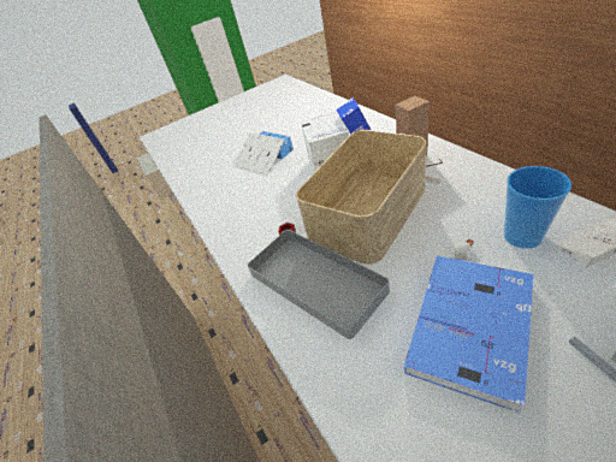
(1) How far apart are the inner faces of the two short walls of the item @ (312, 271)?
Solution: 9.1 in
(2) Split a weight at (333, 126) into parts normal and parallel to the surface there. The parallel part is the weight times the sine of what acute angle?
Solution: 0°
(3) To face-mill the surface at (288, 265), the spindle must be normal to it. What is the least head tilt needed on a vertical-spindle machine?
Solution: 0°
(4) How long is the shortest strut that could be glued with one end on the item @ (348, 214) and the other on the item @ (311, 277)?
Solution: 0.3 in
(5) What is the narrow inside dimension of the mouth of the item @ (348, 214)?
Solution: 6.1 in
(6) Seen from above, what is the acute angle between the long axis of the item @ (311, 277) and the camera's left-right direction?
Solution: 42°
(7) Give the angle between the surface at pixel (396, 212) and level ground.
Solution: 90°
